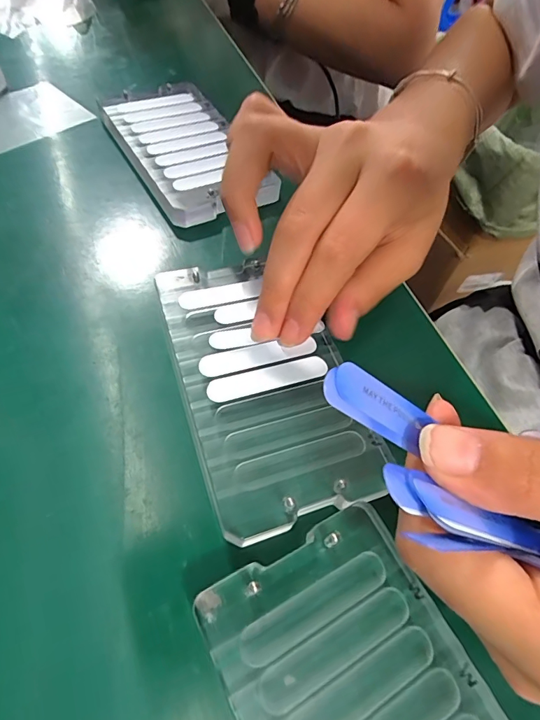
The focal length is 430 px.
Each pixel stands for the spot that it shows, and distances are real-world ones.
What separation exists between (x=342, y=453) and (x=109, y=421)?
0.304 feet

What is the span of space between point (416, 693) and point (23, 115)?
354mm

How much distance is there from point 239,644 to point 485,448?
0.090m

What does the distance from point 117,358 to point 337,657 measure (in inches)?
5.42

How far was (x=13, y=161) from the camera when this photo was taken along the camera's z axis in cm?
24.6

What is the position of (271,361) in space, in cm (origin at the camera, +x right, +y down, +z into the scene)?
(0.0, 0.1, 18.0)

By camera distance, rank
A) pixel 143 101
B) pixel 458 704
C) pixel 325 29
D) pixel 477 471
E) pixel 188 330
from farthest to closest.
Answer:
pixel 325 29 → pixel 143 101 → pixel 188 330 → pixel 458 704 → pixel 477 471

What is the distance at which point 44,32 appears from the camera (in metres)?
0.328

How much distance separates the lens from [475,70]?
0.990 feet

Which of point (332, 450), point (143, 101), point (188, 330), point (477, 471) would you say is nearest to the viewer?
point (477, 471)

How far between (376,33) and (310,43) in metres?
0.072

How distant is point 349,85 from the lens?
0.522 metres

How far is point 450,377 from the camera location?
0.209 meters

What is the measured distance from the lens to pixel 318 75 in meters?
0.513

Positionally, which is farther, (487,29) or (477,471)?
(487,29)

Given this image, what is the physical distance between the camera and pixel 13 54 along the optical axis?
30.5 cm

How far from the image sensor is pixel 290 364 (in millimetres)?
181

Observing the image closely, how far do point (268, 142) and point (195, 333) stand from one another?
8.2 centimetres

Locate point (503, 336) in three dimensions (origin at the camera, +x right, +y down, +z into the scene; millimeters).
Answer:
(170, -17, 310)

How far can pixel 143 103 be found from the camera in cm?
27.3

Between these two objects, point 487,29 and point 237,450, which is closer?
point 237,450

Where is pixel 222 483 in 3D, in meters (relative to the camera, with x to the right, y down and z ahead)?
(-0.017, 0.044, 0.151)

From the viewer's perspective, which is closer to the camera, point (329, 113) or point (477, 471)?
point (477, 471)
